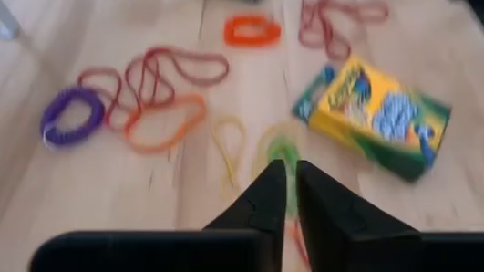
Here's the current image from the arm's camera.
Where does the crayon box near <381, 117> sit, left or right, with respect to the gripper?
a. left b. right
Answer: b
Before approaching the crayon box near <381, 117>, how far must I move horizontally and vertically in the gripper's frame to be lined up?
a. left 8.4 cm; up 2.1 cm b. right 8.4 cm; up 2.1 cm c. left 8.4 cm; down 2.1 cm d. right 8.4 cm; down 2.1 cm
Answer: d
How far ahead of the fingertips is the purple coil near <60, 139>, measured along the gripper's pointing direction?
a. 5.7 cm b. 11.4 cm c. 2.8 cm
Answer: b
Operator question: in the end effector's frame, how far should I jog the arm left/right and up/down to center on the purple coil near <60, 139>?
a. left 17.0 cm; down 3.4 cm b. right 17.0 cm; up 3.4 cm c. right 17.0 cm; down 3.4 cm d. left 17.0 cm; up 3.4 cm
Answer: a
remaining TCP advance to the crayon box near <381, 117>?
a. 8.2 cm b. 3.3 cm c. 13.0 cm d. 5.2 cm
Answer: c
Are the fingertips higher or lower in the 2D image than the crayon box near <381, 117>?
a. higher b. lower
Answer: b
